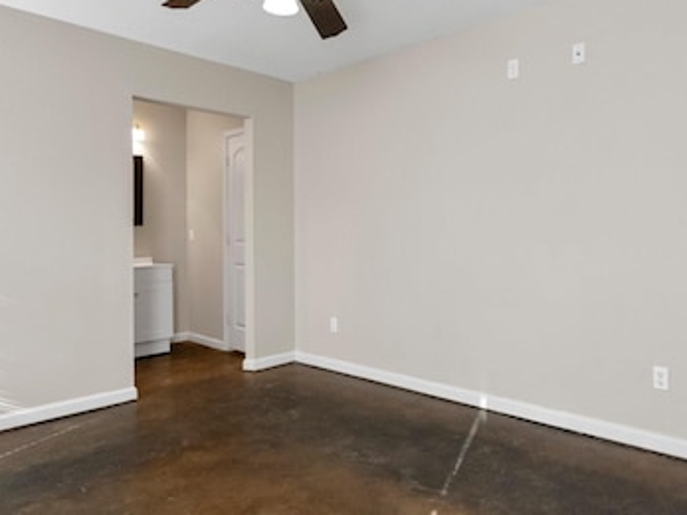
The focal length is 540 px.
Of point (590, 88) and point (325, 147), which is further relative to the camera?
point (325, 147)

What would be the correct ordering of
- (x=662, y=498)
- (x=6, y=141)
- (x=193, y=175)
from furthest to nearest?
1. (x=193, y=175)
2. (x=6, y=141)
3. (x=662, y=498)

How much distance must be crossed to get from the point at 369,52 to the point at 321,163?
1.01 metres

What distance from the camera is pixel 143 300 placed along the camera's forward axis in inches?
205

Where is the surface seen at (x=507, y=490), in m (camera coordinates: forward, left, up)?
(2.38, -0.75, -1.04)

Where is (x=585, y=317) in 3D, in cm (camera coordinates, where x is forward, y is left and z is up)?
(293, -137, -34)

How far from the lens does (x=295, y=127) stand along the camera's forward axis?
475 centimetres

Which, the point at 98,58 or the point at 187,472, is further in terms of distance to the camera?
the point at 98,58

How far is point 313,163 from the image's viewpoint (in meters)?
4.60

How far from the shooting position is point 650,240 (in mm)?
2658

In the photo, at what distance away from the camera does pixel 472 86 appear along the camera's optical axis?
340cm

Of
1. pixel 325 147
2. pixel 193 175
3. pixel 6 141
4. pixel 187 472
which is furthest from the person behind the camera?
pixel 193 175

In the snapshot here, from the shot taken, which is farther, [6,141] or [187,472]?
[6,141]

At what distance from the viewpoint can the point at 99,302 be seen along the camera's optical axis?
3706 millimetres

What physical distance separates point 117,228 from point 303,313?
5.54 ft

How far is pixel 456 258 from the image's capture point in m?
3.57

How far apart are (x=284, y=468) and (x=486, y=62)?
2650mm

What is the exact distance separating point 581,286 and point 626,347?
1.32 feet

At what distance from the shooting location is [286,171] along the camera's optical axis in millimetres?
4724

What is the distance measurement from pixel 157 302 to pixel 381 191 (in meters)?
2.53

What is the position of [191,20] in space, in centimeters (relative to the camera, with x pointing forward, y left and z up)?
(339, 93, 148)

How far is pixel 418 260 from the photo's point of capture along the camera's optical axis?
3.82 m

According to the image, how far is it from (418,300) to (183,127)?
132 inches
